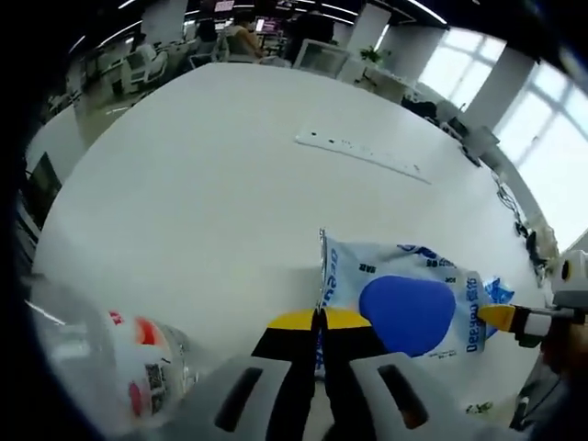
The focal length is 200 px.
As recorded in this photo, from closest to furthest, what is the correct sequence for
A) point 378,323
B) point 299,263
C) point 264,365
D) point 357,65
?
point 264,365 → point 378,323 → point 299,263 → point 357,65

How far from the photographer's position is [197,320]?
12.6 centimetres

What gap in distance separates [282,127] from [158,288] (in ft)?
0.99

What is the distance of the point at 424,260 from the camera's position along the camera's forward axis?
0.559ft

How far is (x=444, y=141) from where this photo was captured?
655 mm

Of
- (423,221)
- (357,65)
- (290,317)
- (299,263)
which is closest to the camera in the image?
(290,317)

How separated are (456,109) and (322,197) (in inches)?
132.92

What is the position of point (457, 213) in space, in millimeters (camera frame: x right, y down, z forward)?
(307, -27, 330)

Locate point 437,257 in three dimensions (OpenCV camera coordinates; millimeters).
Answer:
(131, 33, 173)

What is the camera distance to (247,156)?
0.792 ft

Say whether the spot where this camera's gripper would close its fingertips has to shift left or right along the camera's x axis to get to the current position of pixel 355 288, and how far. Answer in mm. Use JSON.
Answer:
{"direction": "right", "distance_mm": 35}

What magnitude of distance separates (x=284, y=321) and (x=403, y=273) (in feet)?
0.38

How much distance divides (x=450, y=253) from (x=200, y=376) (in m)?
0.36

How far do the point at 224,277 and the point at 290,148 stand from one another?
0.682 feet

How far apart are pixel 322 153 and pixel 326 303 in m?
0.23

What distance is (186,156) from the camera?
214mm

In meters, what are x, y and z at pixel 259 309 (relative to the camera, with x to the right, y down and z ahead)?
(-0.044, 0.069, 0.148)

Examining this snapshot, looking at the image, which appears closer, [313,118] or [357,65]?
[313,118]

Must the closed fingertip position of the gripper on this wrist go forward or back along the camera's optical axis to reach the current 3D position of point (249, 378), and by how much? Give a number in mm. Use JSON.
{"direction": "back", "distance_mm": 74}

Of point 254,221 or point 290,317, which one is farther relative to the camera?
point 254,221

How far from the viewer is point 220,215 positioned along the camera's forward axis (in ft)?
0.60

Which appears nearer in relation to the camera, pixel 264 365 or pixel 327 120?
pixel 264 365

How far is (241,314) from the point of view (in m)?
0.14

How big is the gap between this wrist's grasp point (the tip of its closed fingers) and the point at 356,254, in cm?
5.4

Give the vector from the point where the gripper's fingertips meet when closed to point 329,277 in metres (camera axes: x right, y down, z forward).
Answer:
(0.015, -0.013, 0.014)

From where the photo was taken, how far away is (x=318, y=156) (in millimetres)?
282

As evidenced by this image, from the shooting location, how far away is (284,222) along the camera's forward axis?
7.92 inches
